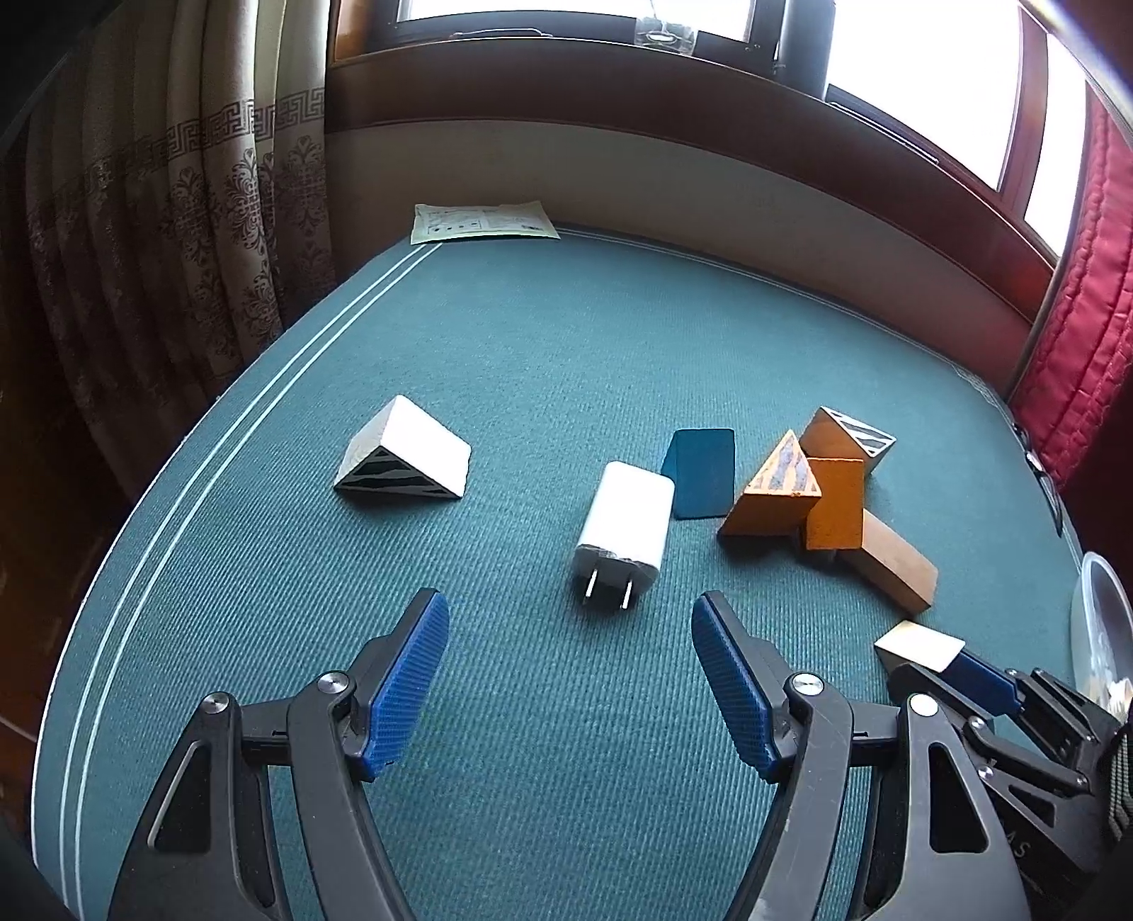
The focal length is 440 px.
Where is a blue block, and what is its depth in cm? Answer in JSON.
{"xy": [701, 471], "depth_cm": 18.4}
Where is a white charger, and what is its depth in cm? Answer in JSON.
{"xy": [626, 525], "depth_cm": 15.3}
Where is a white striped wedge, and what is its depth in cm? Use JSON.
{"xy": [404, 453], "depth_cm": 16.0}
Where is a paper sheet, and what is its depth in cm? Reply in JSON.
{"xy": [481, 221], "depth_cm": 38.5}
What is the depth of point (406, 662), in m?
0.089
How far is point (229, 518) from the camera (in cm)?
15.2
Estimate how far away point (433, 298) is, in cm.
28.4
